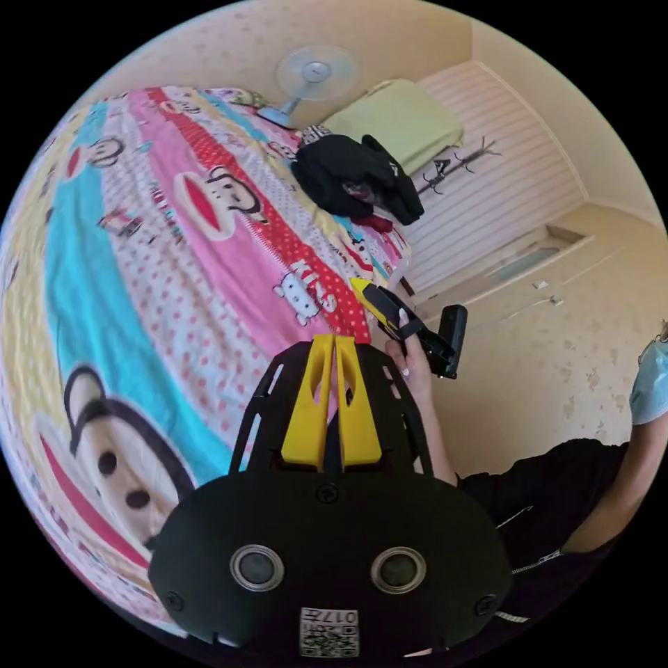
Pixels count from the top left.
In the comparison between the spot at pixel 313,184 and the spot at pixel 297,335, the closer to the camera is the spot at pixel 297,335.
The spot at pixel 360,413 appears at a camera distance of 7.7 centimeters.
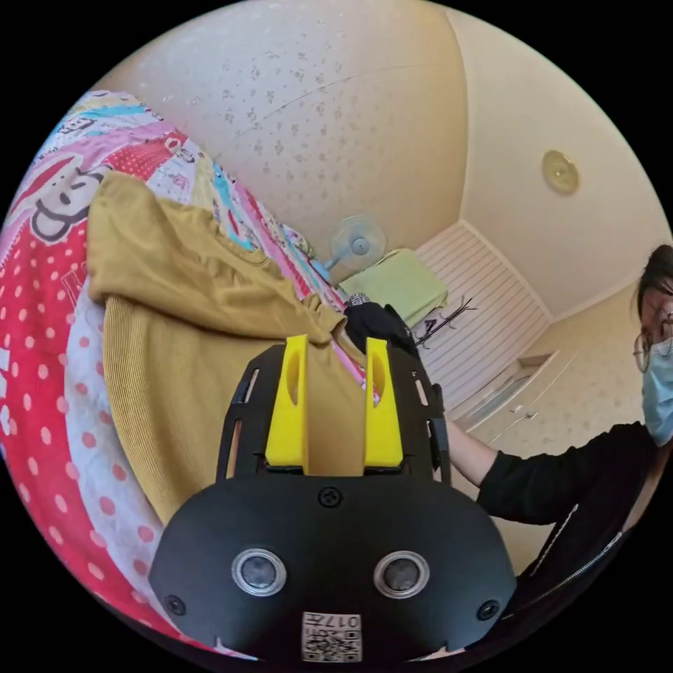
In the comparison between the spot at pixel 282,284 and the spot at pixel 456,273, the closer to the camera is the spot at pixel 282,284.
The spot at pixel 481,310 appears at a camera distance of 243.3 centimeters.
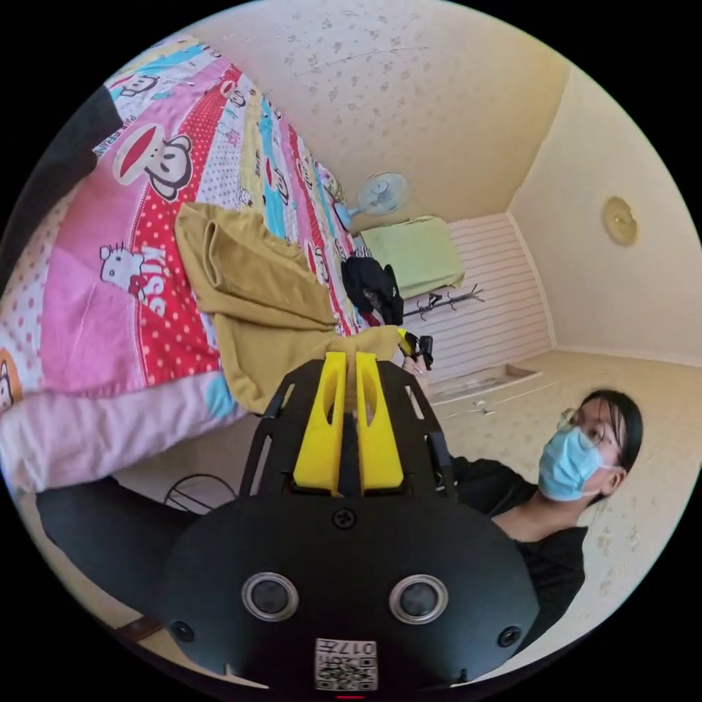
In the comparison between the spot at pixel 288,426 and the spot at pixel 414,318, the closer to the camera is the spot at pixel 288,426.
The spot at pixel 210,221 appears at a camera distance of 26.9 centimeters.
